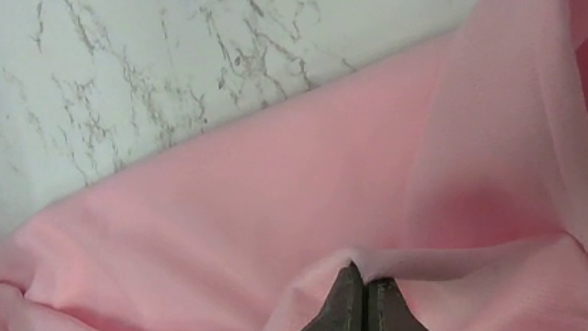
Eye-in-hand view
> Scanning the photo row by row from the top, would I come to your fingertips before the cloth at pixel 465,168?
No.
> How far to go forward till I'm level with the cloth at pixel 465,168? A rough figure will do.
About 4 centimeters.
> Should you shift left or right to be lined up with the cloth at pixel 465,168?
Right.
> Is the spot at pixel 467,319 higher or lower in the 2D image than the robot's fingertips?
Lower.
